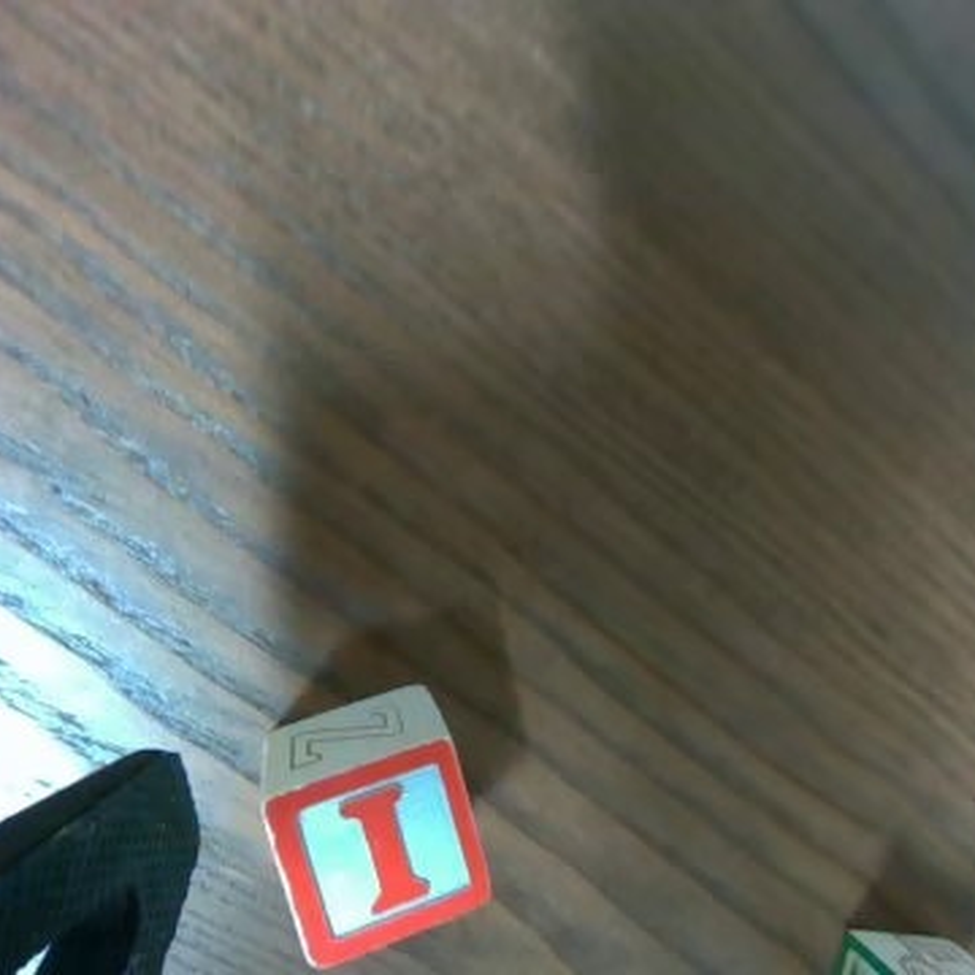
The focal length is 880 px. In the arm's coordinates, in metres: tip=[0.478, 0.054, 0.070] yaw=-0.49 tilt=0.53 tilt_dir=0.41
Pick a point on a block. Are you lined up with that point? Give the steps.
Block: at (369, 813)
Spot straight below the gripper: (442, 642)
Offset right in the image ≈ -0.017 m
Offset up in the image ≈ -0.019 m
Image right, in the arm's axes = (cos(yaw), sin(yaw)) = (cos(-0.49), sin(-0.49)) = (0.882, -0.471)
Image up, in the arm's axes = (-sin(yaw), cos(yaw)) = (0.471, 0.882)
Move = offset right × image right + offset up × image up = -0.017 × (0.882, -0.471) + (-0.019) × (0.471, 0.882) = (-0.024, -0.009) m
Goal = tip + move = (0.478, 0.054) + (-0.024, -0.009) = (0.454, 0.045) m
Distance to move = √((-0.024)² + (-0.009)²) = 0.026 m
Lined up (within 0.02 m)? 0.026 ≥ 0.02, so no
